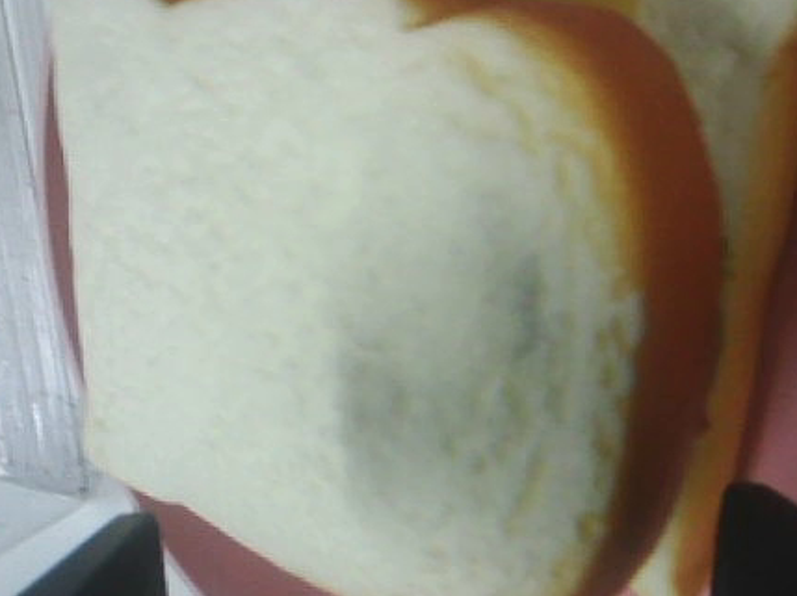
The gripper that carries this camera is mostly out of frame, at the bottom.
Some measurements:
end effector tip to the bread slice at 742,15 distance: 8.7 centimeters.
